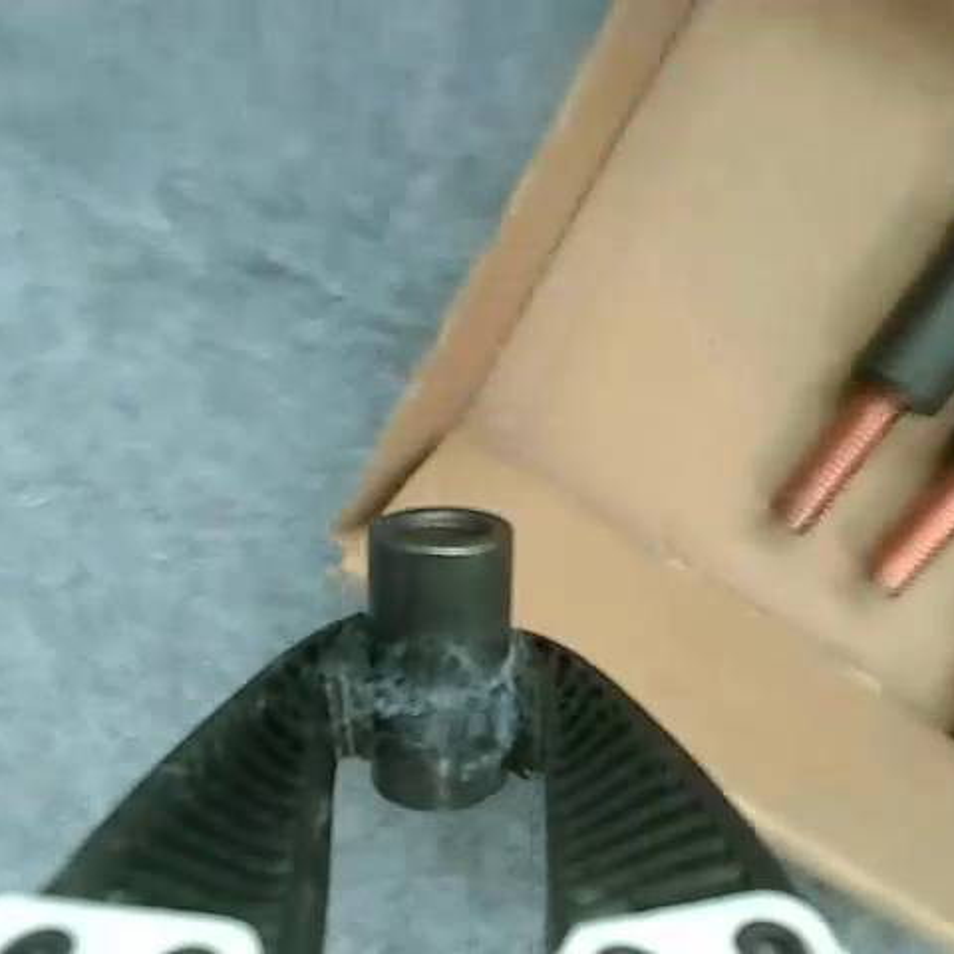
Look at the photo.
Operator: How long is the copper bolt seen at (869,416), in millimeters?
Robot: Around 29 millimeters long.
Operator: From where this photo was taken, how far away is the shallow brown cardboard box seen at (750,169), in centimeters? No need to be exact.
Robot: Estimated at 17 centimeters.
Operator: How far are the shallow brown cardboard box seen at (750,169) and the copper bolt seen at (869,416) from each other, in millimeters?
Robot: roughly 51 millimeters
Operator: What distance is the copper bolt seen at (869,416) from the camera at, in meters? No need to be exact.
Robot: It's about 0.16 meters away.
